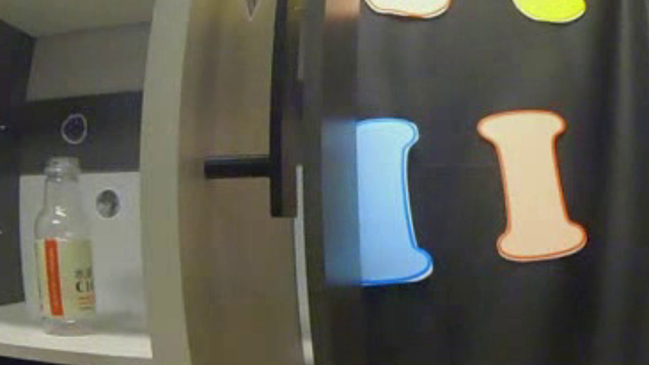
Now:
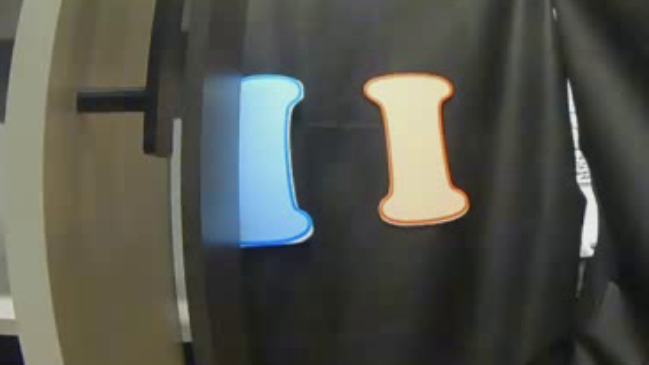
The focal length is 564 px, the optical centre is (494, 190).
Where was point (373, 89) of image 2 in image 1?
[486, 128]
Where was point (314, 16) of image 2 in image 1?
[423, 59]
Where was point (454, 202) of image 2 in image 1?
[572, 236]
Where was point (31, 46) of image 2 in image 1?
[158, 107]
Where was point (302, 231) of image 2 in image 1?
[422, 269]
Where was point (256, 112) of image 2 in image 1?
[373, 156]
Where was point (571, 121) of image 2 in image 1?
out of view
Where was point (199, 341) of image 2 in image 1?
out of view
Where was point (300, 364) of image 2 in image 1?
out of view
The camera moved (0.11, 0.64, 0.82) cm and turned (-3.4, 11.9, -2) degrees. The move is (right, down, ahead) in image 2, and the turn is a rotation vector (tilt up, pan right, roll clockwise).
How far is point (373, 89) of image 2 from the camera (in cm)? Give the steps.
Same point in image 1: (486, 128)
Lens distortion: too large to triangulate
Depth by eye: about 92.3 cm
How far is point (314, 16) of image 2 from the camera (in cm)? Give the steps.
Same point in image 1: (423, 59)
Lens distortion: too large to triangulate
Depth by eye: about 88.9 cm
